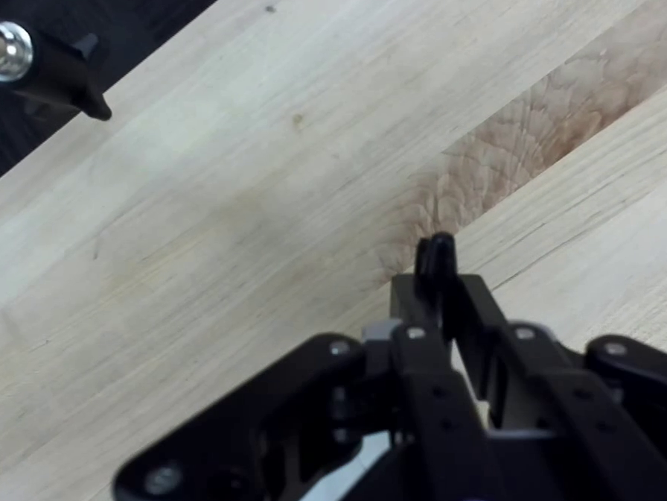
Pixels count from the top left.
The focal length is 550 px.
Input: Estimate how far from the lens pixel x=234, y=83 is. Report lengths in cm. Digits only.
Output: 32.5
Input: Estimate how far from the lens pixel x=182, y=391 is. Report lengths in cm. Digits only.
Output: 33.3
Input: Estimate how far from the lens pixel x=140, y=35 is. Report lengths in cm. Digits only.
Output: 124.5
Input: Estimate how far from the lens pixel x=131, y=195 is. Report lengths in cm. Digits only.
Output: 33.5
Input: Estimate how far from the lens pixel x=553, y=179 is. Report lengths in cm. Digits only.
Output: 30.1
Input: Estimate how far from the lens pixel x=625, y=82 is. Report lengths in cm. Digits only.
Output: 29.5
